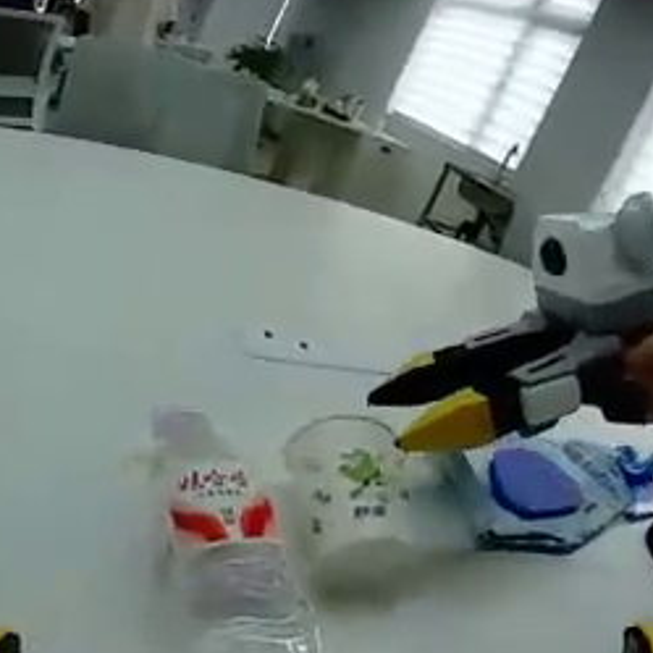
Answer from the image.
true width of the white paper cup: 2.2 in
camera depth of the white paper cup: 11.5 in
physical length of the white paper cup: 3.9 in
